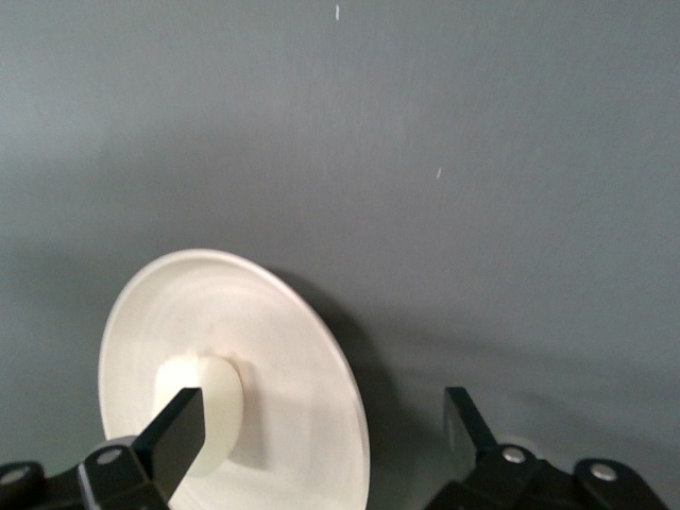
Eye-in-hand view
Which is the more distant of the point at (26, 80) and the point at (404, 71)?
The point at (26, 80).

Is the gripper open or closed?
The gripper is open.

Who's closer to the camera, the point at (14, 218) or the point at (550, 48)?
The point at (550, 48).

In this picture, how far from the camera is the point seen at (308, 361)?
22.1 cm.

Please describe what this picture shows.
The picture shows a white, round, disc-shaped object with a raised knob at its centre near the black fingers of a gripper, against a plain grey surface.

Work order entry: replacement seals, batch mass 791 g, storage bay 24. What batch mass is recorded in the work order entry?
The recorded batch mass is 791 g.

